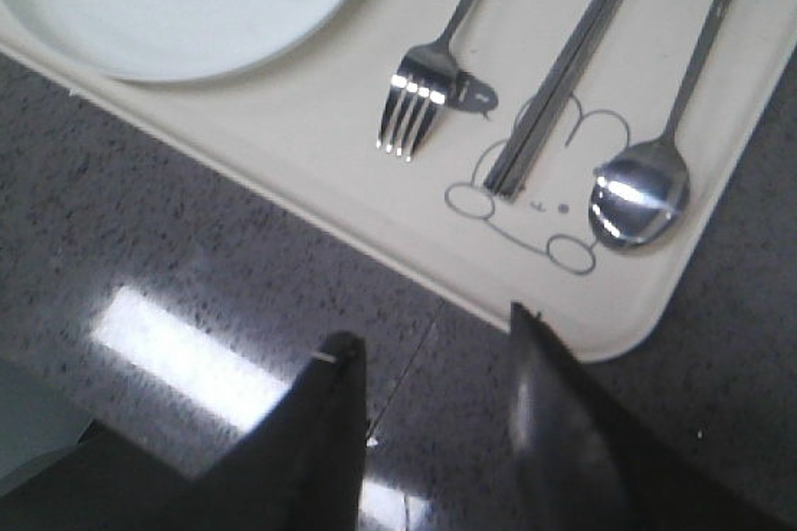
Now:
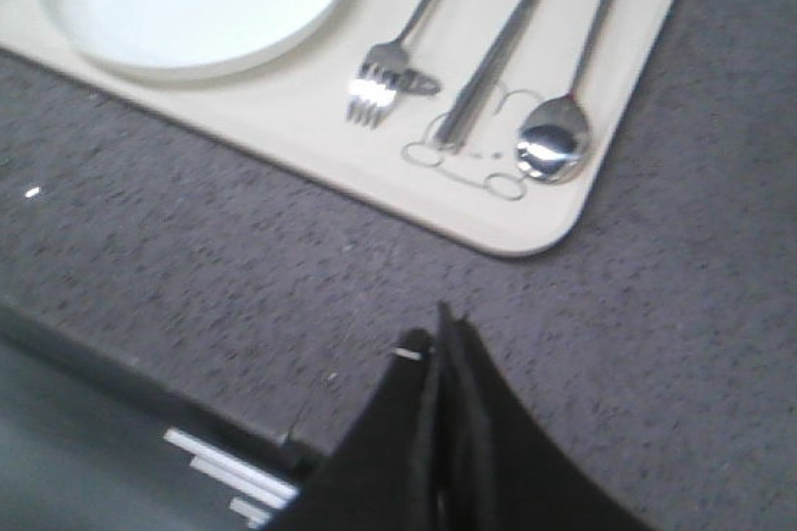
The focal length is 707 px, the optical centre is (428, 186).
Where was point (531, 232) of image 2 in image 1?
[599, 328]
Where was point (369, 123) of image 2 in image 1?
[404, 151]
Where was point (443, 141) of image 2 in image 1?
[496, 189]
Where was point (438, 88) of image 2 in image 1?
[493, 102]
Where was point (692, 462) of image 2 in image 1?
out of view
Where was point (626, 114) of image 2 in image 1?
[742, 152]
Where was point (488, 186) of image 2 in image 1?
[550, 252]
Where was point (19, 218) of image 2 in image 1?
[5, 255]
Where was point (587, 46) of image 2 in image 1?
[703, 47]
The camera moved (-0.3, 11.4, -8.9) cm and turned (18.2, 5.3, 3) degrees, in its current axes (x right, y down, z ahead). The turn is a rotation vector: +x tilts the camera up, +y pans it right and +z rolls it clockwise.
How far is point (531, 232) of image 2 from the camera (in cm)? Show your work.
In image 1: (599, 328)
Lens distortion: small
Corrected for the turn = (599, 328) rotated by (-18.2, -5.3, -3) degrees = (561, 572)
Shift in y = 572 - 232 = 340 px
Pixels from centre = 572 - 186 = 386 px
Depth = (focal length * move down - pixels from centre * move ahead) / shift = (707 * 11.4 - 386 * (-8.9)) / 340 = (8059.8 - (-3435.4)) / 340 = 11495.2 / 340 = 33.8 cm
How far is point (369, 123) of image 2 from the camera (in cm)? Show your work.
In image 1: (404, 151)
Lens distortion: small
Corrected for the turn = (404, 151) rotated by (-18.2, -5.3, -3) degrees = (340, 384)
Shift in y = 384 - 123 = 261 px
Pixels from centre = 384 - 186 = 198 px
Depth = (focal length * move down - pixels from centre * move ahead) / shift = (707 * 11.4 - 198 * (-8.9)) / 261 = (8059.8 - (-1762.2)) / 261 = 9822 / 261 = 37.6 cm
